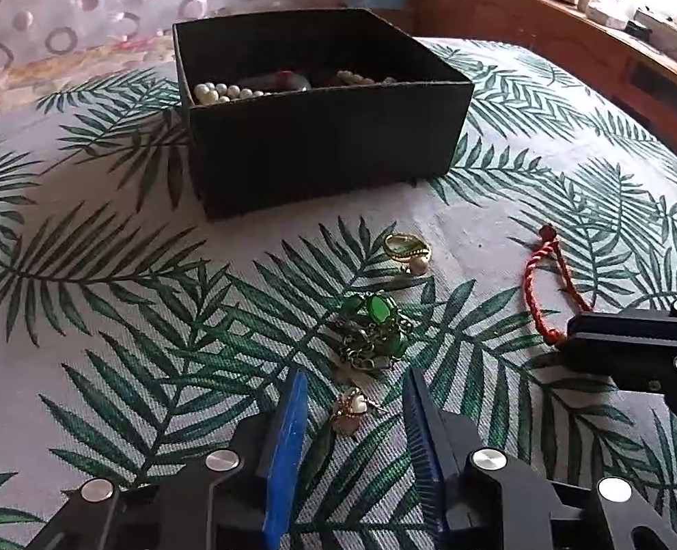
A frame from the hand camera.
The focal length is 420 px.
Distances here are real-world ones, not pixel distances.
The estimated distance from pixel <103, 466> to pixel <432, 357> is 117 mm.
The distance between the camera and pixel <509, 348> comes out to 148 mm.
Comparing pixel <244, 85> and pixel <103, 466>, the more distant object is pixel <244, 85>.
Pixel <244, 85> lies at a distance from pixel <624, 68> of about 1271 mm.
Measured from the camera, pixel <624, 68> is 945 mm away.
